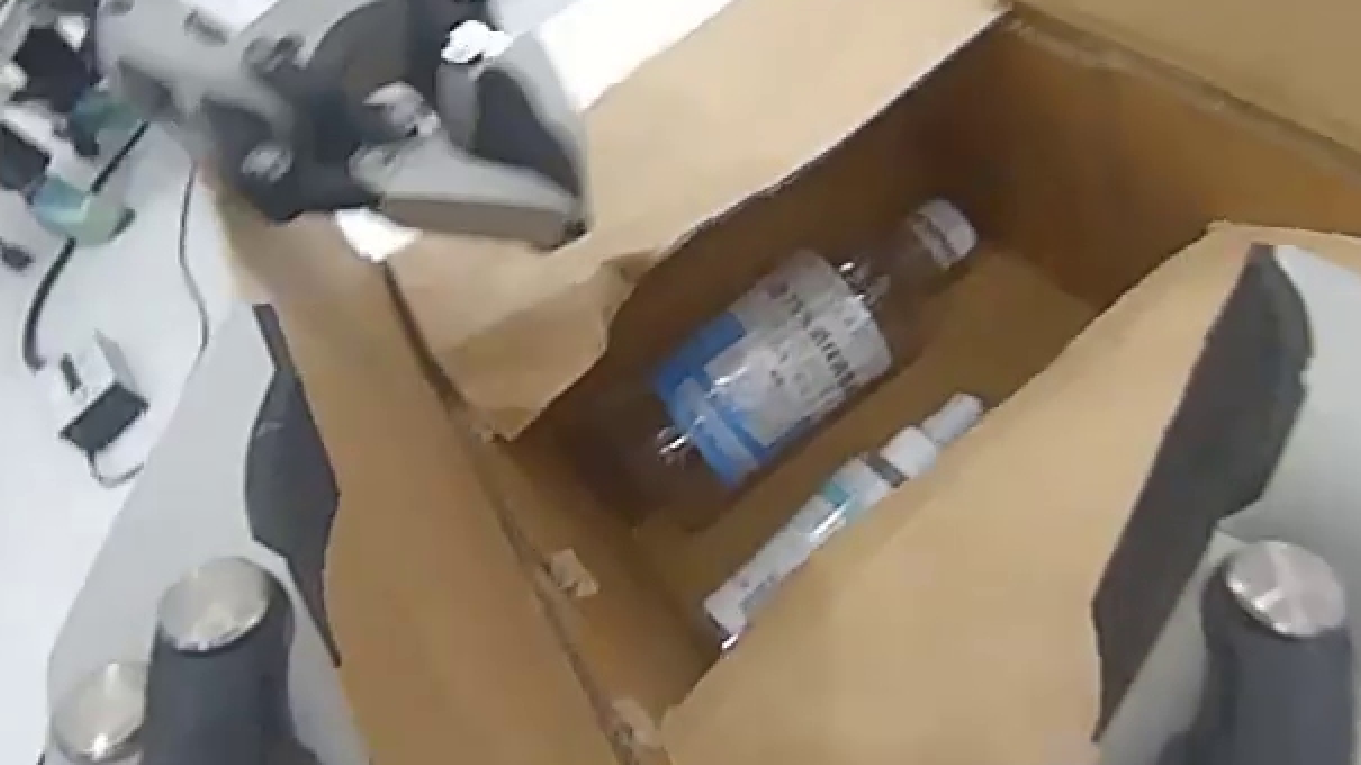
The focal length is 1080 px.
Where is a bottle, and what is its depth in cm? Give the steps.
Position in the image: (817, 331)
Endpoints: (739, 298), (830, 416)
Size in the image = sqrt((830 - 739)^2 + (416 - 298)^2) = 149 px
Physical size: about 6.0 cm
Depth = focal length * physical size / size in the image = 1080 * 6.0 / 149 = 43.5 cm
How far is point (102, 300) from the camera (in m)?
2.077
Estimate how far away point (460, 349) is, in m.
0.354
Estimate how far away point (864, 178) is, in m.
0.455
